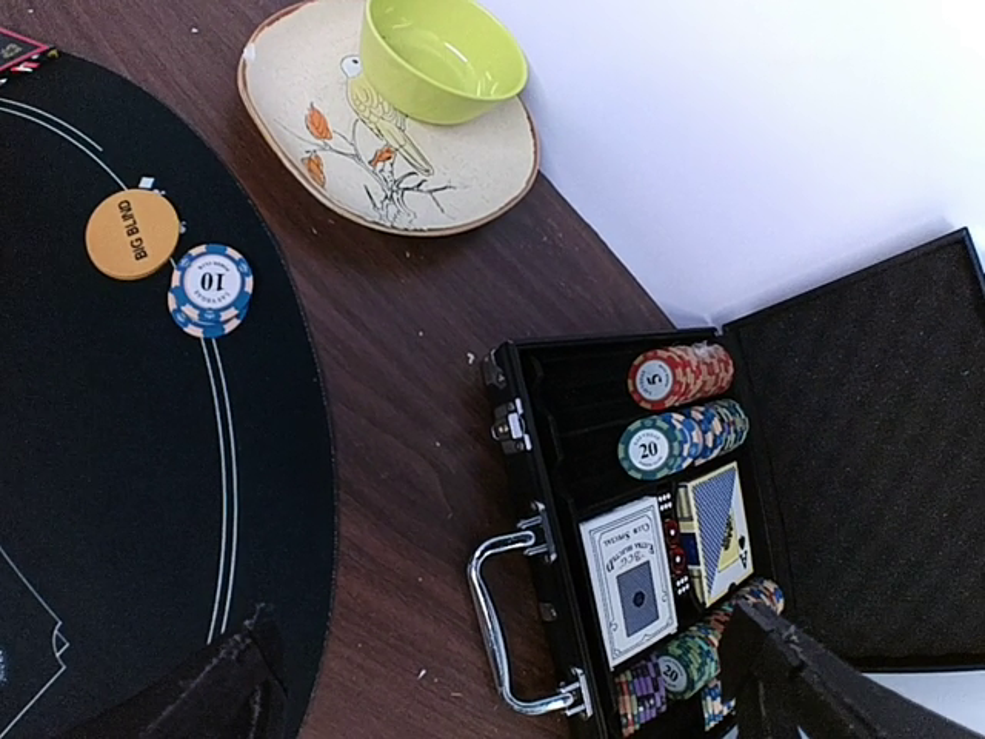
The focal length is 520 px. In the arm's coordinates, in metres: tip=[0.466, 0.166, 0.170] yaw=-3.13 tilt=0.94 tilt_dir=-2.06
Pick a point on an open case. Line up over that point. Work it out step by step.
Open case: pixel (862, 462)
Going straight down, the gripper lands at: (324, 591)
Offset right in the picture: about 0.325 m
Offset up in the picture: about 0.061 m
Picture right, in the arm's axes = (cos(yaw), sin(yaw)) = (cos(-3.13), sin(-3.13)) = (-1.000, -0.012)
Picture up, in the arm's axes = (-sin(yaw), cos(yaw)) = (0.012, -1.000)
Move = offset right * picture right + offset up * picture up = 0.325 * (-1.000, -0.012) + 0.061 * (0.012, -1.000) = (-0.324, -0.065) m
New position = tip + move = (0.466, 0.166) + (-0.324, -0.065) = (0.142, 0.101) m
Distance to move = sqrt((-0.324)^2 + (-0.065)^2) = 0.330 m
Already lined up (within 0.02 m)? 0.330 >= 0.02, so no
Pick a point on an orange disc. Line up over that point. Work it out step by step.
Orange disc: pixel (131, 233)
Going straight down, the gripper lands at: (324, 591)
Offset right in the picture: about -0.118 m
Offset up in the picture: about 0.151 m
Picture right, in the arm's axes = (cos(yaw), sin(yaw)) = (cos(-3.13), sin(-3.13)) = (-1.000, -0.012)
Picture up, in the arm's axes = (-sin(yaw), cos(yaw)) = (0.012, -1.000)
Move = offset right * picture right + offset up * picture up = -0.118 * (-1.000, -0.012) + 0.151 * (0.012, -1.000) = (0.120, -0.150) m
New position = tip + move = (0.466, 0.166) + (0.120, -0.150) = (0.586, 0.016) m
Distance to move = sqrt(0.120^2 + (-0.150)^2) = 0.192 m
Already lined up (within 0.02 m)? 0.192 >= 0.02, so no
